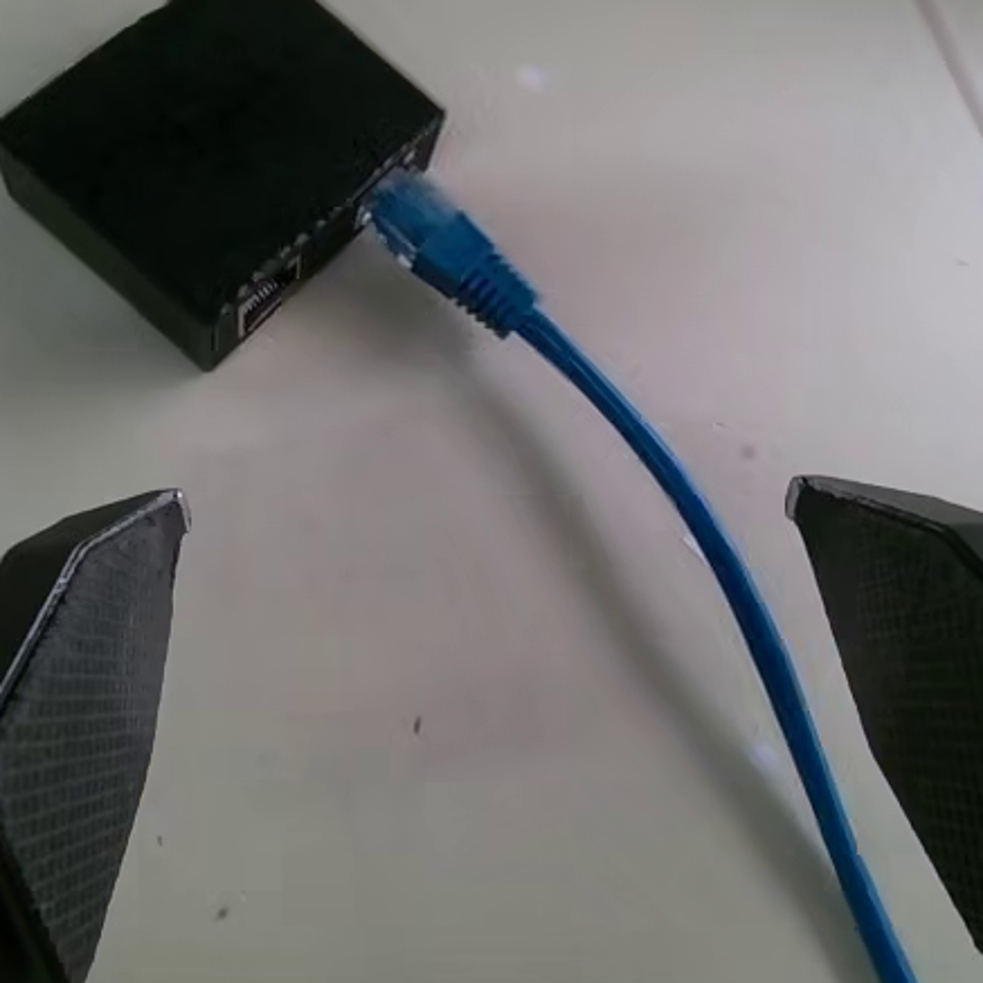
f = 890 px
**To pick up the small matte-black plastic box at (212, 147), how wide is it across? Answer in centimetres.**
6.0

